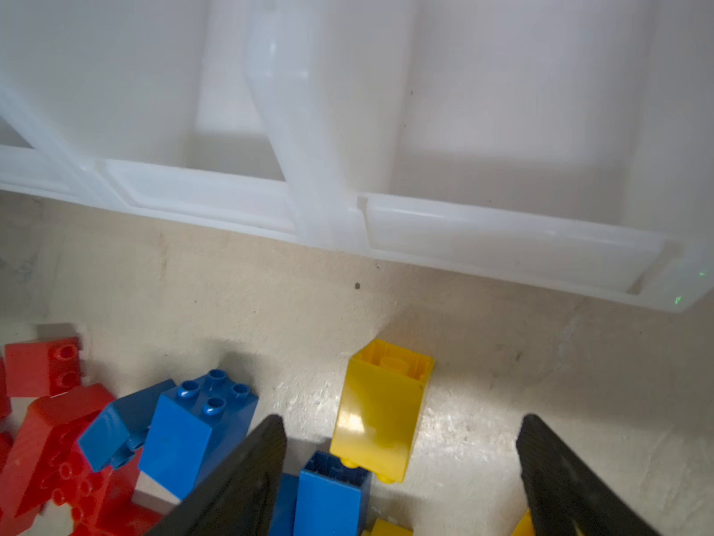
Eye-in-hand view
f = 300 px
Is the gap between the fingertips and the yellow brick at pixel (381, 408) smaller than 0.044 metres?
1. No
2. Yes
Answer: 2
